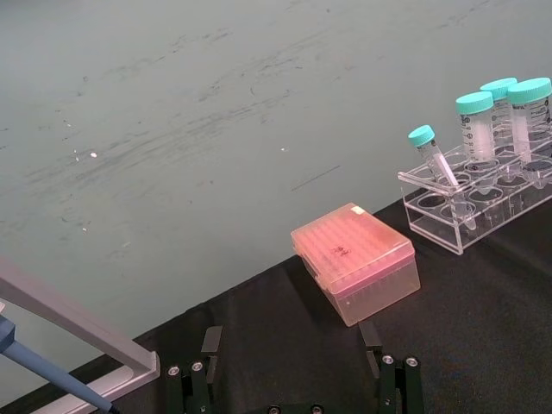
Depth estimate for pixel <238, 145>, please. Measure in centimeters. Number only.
66.4
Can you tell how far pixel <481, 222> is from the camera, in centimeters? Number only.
35.2
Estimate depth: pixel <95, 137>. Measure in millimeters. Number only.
586
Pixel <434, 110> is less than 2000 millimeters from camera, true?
Yes
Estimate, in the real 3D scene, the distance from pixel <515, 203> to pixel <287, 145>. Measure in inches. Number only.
16.7
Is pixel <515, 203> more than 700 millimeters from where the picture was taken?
No
